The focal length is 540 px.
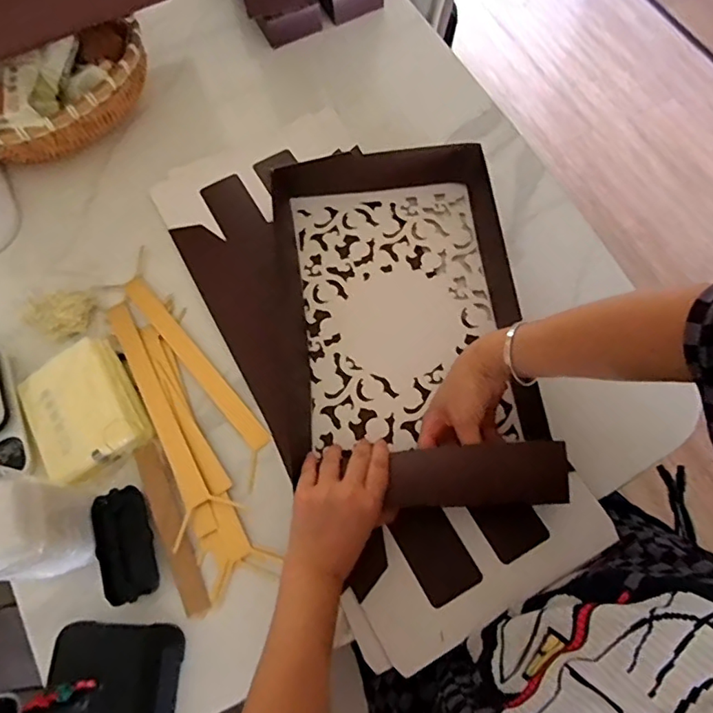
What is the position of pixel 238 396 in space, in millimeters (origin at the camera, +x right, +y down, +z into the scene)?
(-135, 45, 614)

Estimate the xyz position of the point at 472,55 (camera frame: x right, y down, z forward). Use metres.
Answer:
(0.376, -0.977, 1.749)

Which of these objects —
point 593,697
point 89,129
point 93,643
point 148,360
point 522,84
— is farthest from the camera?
point 522,84

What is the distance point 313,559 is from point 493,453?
0.624ft

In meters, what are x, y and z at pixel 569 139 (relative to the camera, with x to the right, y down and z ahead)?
(0.639, -0.651, 1.617)

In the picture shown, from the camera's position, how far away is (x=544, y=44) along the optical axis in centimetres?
178.9

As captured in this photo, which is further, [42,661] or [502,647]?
[42,661]

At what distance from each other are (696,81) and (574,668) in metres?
1.902

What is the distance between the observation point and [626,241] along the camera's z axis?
4.882 ft

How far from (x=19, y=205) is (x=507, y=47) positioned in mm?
1619

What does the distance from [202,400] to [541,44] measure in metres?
1.783

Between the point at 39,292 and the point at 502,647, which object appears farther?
the point at 39,292

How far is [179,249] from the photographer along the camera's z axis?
69.3 cm

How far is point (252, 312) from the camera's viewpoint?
649 mm

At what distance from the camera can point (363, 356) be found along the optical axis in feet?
2.034

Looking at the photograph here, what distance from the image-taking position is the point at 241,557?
1.802 feet

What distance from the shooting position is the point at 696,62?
5.520 ft

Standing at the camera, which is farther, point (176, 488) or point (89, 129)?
point (89, 129)

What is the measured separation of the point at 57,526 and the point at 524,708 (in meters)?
0.412

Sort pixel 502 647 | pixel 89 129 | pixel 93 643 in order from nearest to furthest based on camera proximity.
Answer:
pixel 502 647, pixel 93 643, pixel 89 129

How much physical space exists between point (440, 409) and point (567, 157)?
1.362 metres

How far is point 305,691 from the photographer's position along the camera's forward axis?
1.319ft

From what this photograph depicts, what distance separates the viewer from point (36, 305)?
0.664 metres
